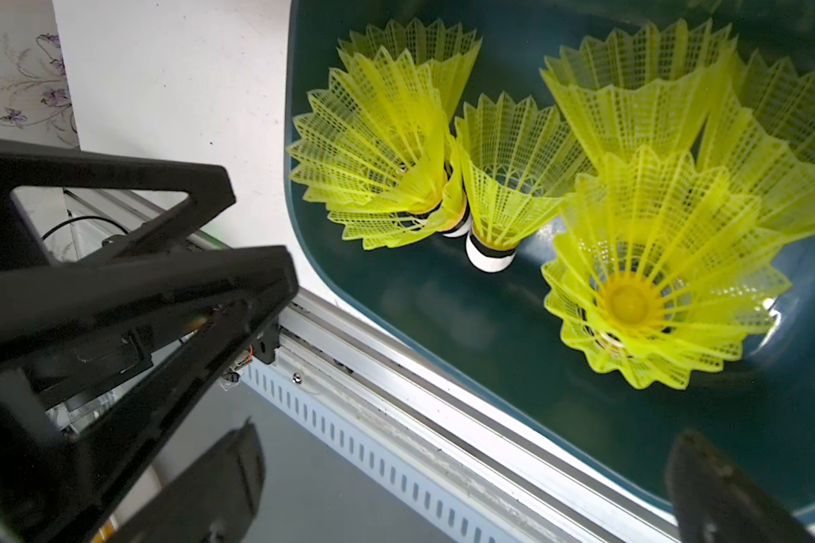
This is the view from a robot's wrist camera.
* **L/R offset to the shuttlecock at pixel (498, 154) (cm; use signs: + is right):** 2.1
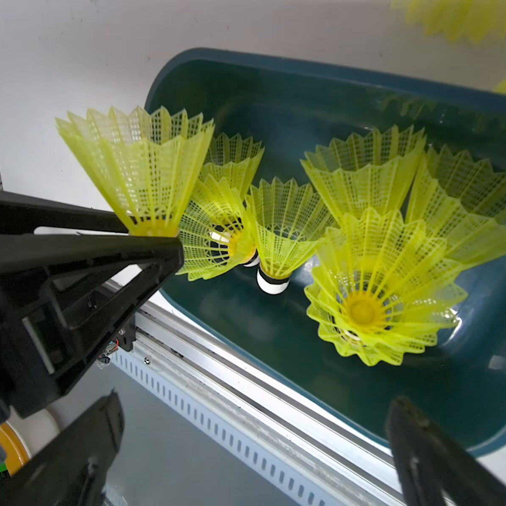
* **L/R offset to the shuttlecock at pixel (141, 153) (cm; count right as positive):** -4.7
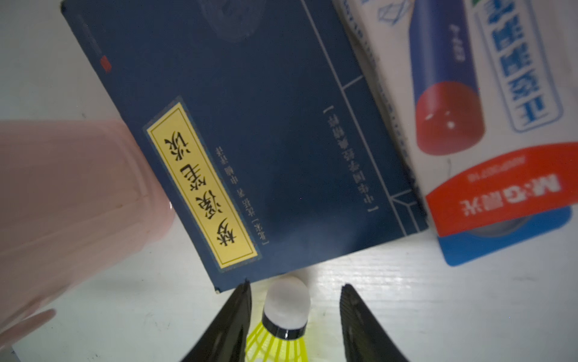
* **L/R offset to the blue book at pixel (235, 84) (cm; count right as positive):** -2.7
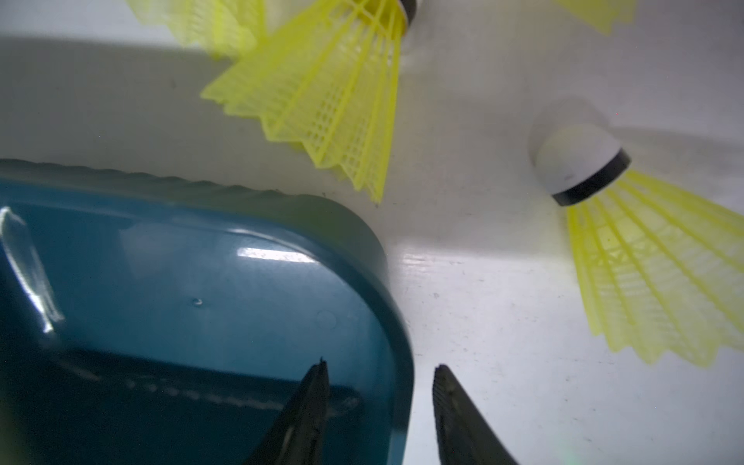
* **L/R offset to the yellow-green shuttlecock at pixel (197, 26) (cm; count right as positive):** -7.1
